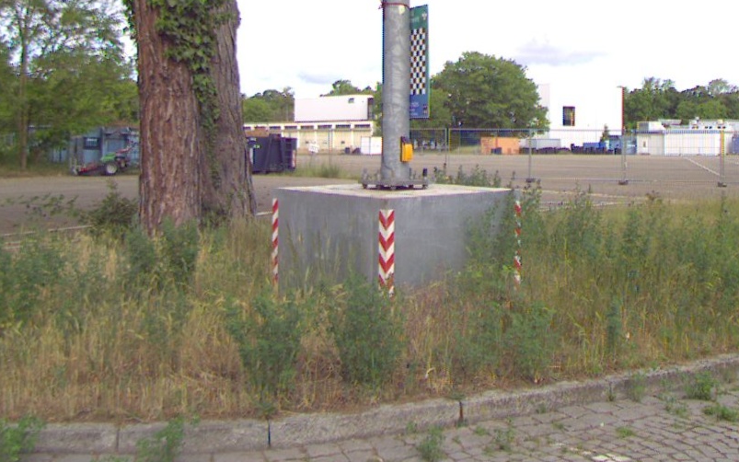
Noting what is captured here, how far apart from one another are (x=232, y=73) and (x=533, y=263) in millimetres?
4585

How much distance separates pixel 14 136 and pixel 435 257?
27351 millimetres

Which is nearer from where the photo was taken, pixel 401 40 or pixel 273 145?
pixel 401 40

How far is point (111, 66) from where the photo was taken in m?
32.0

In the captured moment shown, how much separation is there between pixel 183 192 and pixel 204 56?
1875mm

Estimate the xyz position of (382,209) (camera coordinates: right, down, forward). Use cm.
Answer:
(9, -15, 621)

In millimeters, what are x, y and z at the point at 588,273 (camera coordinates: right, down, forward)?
(1739, 320, 7218)

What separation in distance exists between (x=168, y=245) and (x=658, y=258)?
3.83 metres

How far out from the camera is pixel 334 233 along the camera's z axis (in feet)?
21.7

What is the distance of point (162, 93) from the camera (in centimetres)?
906

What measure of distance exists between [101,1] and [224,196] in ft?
75.7

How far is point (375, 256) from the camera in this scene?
20.6 ft

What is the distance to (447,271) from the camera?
645 cm

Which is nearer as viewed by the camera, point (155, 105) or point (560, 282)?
point (560, 282)

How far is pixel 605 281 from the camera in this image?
23.9 ft

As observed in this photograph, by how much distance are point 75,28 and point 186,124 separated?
87.3ft

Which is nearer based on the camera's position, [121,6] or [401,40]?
[401,40]

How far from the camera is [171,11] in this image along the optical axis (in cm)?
889

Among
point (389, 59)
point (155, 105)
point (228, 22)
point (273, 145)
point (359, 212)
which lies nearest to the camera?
point (359, 212)

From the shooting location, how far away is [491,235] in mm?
6952

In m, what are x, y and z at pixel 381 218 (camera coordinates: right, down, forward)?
(0.09, -0.09, 6.25)

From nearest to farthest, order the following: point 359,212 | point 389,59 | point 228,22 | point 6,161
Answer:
point 359,212, point 389,59, point 228,22, point 6,161

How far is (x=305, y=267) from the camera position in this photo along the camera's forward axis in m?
6.54
